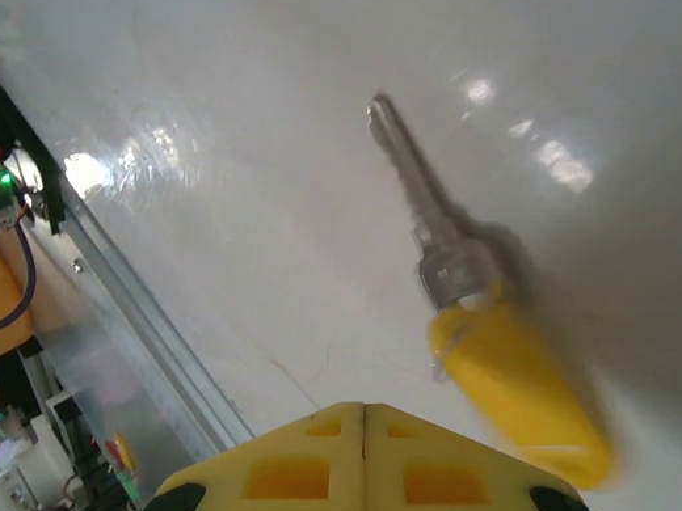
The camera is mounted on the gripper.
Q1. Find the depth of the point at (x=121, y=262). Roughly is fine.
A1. Around 29 centimeters

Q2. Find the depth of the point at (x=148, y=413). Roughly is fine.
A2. Around 40 centimeters

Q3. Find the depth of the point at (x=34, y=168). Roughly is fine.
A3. Around 32 centimeters

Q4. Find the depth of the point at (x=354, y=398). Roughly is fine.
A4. Around 16 centimeters

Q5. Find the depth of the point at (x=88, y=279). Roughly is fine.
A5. Around 36 centimeters

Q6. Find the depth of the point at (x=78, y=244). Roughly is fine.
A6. Around 34 centimeters

